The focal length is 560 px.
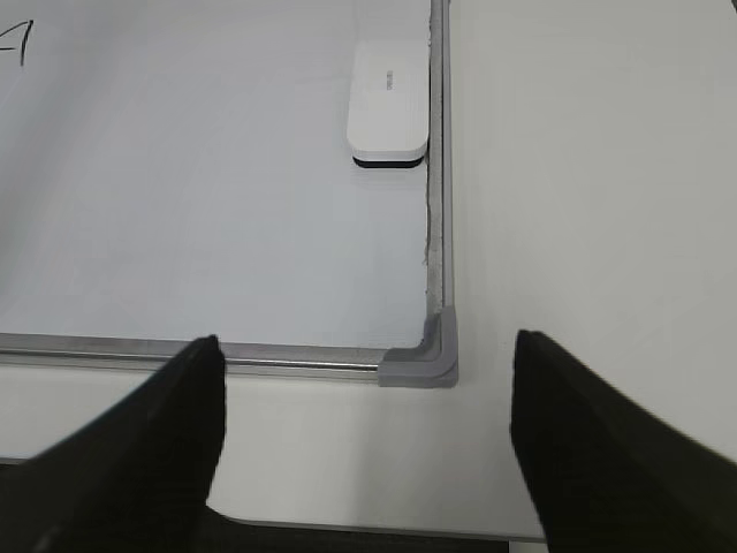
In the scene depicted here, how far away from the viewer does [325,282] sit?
35.9cm

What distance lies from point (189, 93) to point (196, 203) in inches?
5.11

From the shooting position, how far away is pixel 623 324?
334 millimetres

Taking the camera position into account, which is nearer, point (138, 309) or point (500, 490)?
point (500, 490)

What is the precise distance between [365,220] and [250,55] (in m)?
0.227

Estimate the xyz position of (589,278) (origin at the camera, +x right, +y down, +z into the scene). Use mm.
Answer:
(136, 14, 354)

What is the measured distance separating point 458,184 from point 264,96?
188 mm

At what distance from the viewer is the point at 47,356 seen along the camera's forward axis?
34.6cm

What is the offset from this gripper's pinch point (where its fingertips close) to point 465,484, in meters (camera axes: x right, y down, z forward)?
(0.049, 0.090, 0.166)

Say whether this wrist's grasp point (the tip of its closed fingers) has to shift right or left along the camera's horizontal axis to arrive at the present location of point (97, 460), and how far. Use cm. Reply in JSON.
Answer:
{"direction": "left", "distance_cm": 3.5}

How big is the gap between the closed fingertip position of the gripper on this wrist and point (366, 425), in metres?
0.199

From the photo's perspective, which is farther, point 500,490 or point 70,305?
point 70,305

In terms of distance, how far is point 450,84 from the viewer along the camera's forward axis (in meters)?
0.476

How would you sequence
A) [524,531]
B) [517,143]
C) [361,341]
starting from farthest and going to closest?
[517,143]
[361,341]
[524,531]

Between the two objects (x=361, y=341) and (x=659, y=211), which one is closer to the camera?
(x=361, y=341)

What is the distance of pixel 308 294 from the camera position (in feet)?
1.168

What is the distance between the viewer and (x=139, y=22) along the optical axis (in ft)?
1.832

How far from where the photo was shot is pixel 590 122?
438 mm

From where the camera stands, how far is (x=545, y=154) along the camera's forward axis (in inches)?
16.57

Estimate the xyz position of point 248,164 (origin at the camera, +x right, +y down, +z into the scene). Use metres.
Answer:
(-0.094, -0.069, 0.432)

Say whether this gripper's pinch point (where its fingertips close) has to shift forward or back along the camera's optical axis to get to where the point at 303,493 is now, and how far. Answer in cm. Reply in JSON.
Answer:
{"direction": "forward", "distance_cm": 16.9}

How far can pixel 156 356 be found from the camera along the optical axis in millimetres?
335

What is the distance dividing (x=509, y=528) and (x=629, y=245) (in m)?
0.194

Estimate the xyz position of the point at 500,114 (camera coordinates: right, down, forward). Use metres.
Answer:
(0.103, -0.112, 0.451)

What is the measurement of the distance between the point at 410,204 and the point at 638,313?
0.521 ft

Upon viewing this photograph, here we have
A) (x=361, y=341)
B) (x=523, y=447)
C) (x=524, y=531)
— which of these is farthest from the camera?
(x=361, y=341)

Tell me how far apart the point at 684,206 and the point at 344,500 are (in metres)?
0.289
